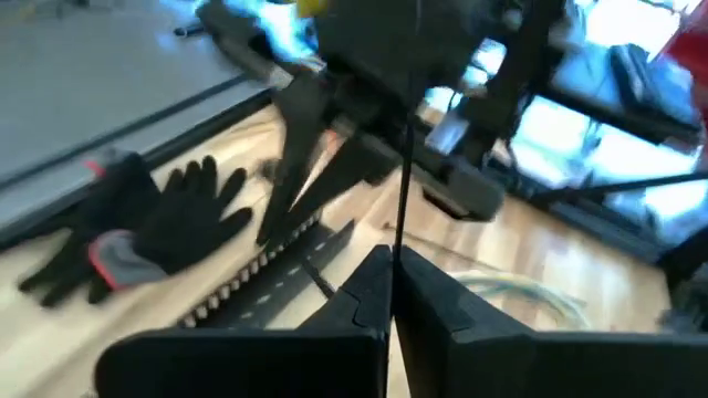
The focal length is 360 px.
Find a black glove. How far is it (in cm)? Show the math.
Pixel: (122, 200)
Edge pixels: (52, 305), (146, 167)
Apparent span = √((146 - 52)² + (305 - 167)²) = 167 px
True span ≈ 17.7 cm
Depth = focal length × true span / apparent span = 360 × 17.7 / 167 = 38.2 cm
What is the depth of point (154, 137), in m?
1.923
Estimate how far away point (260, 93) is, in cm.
68.1
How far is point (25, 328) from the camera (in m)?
0.337
